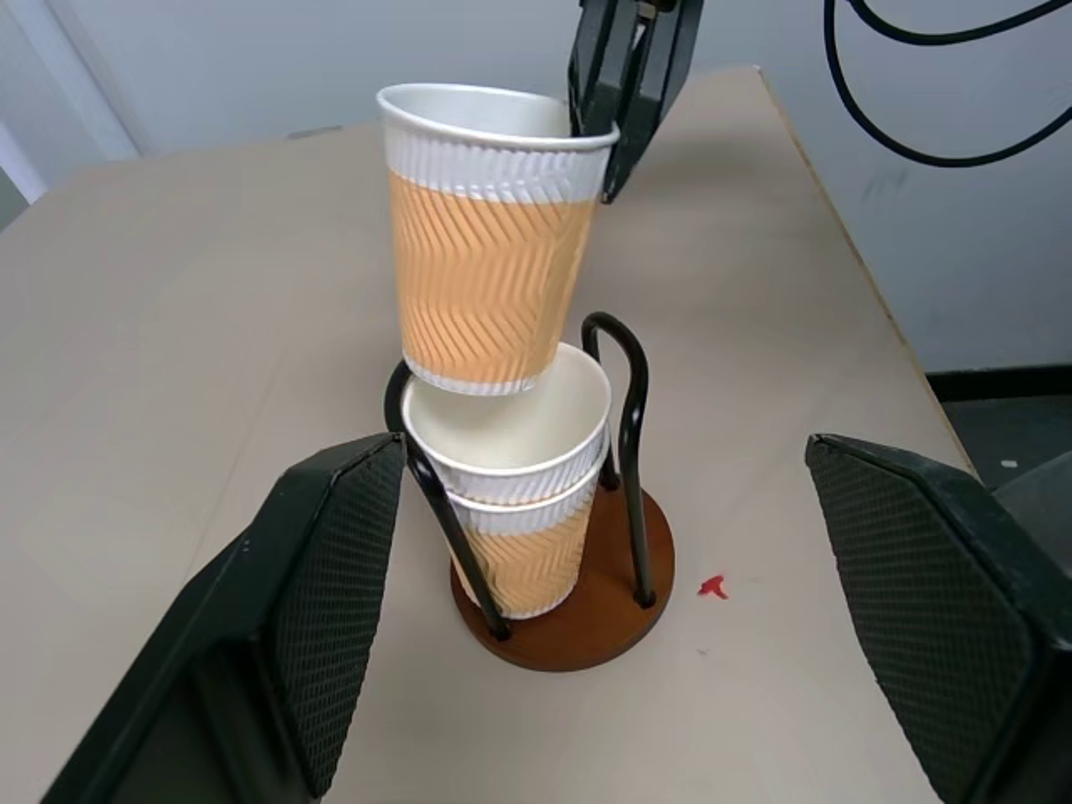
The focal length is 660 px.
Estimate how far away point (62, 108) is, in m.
0.850
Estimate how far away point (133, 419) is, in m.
0.434
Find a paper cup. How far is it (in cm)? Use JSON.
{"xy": [493, 183], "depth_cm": 17.2}
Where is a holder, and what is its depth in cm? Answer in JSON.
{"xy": [615, 603], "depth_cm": 28.4}
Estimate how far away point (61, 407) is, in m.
0.456
